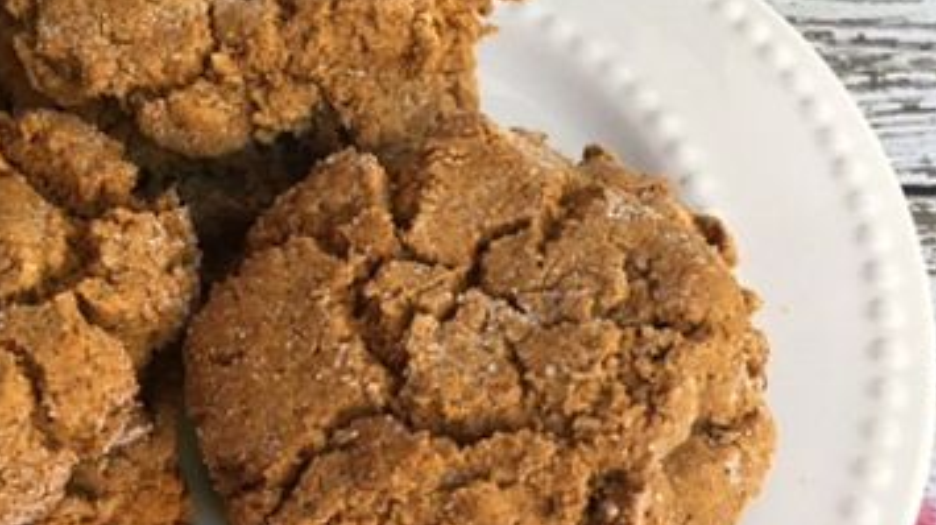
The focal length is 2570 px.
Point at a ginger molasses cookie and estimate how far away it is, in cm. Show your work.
Location: (483, 394)
Opposite edges: (188, 352), (768, 436)
Size in the image = √((768 − 188)² + (436 − 352)²) = 586 px
Physical size ≈ 8.6 cm
Distance from the camera = focal length × physical size ÷ size in the image = 2570 × 8.6 ÷ 586 = 37.7 cm
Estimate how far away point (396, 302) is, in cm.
37.9
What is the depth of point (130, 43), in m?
0.398
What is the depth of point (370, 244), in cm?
38.3
